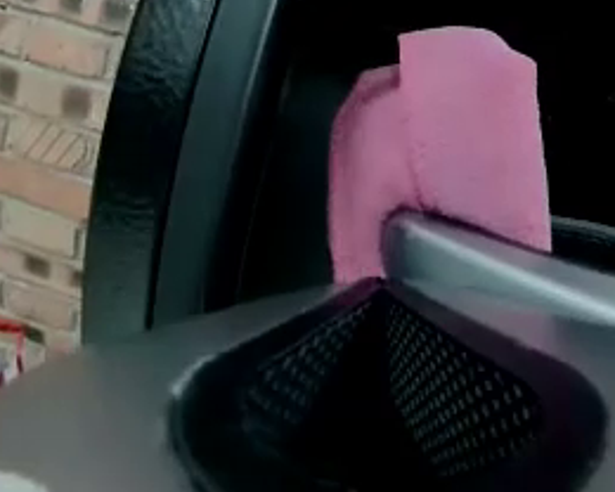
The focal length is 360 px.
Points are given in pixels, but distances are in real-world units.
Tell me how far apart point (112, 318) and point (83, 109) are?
1.372ft

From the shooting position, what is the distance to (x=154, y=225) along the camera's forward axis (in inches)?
3.72

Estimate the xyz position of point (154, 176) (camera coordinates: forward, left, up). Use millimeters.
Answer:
(90, 39, 16)

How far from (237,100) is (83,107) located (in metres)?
0.433

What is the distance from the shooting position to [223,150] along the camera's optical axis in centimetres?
8.9

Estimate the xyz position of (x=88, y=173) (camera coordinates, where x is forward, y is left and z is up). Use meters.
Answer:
(0.438, 0.282, 0.074)

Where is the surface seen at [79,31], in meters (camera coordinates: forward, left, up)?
(0.366, 0.299, 0.235)

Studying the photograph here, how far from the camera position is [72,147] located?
1.385ft

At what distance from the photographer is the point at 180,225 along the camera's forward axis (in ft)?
0.313

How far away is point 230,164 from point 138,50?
3.7 centimetres

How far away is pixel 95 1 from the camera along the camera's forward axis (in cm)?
35.2

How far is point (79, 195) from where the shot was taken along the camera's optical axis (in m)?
0.447

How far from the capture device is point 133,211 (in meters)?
0.092

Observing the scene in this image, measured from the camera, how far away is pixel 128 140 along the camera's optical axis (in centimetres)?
8.6

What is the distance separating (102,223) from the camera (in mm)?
93
